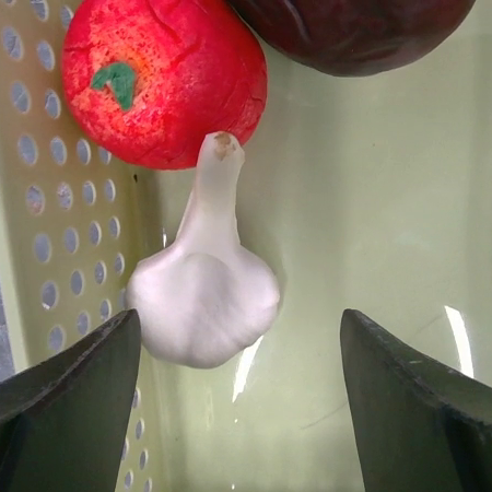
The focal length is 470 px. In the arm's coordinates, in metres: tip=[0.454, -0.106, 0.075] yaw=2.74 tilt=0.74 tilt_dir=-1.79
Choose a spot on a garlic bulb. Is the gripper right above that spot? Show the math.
Garlic bulb: pixel (202, 294)
Spot straight below the gripper: (257, 295)
Gap right in the picture ≈ -0.020 m
Gap up in the picture ≈ 0.001 m
Picture right, in the arm's axes = (cos(yaw), sin(yaw)) = (cos(2.74), sin(2.74)) = (-0.920, 0.391)
Picture up, in the arm's axes = (-sin(yaw), cos(yaw)) = (-0.391, -0.920)
Move = gap right · picture right + gap up · picture up = -0.020 · (-0.920, 0.391) + 0.001 · (-0.391, -0.920) = (0.018, -0.009) m
Goal = tip + move = (0.454, -0.106) + (0.018, -0.009) = (0.472, -0.115) m
Distance to move = √(0.018² + (-0.009)²) = 0.02012 m
Lined up (within 0.02 m)? 0.02012 ≥ 0.02, so no
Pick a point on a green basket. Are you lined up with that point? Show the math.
Green basket: pixel (431, 219)
Spot straight below the gripper: (257, 295)
Gap right in the picture ≈ 0.068 m
Gap up in the picture ≈ 0.029 m
Picture right, in the arm's axes = (cos(yaw), sin(yaw)) = (cos(2.74), sin(2.74)) = (-0.920, 0.391)
Picture up, in the arm's axes = (-sin(yaw), cos(yaw)) = (-0.391, -0.920)
Move = gap right · picture right + gap up · picture up = 0.068 · (-0.920, 0.391) + 0.029 · (-0.391, -0.920) = (-0.074, 0.000) m
Goal = tip + move = (0.454, -0.106) + (-0.074, 0.000) = (0.380, -0.106) m
Distance to move = √((-0.074)² + 0.000²) = 0.074 m
Lined up (within 0.02 m)? 0.074 ≥ 0.02, so no
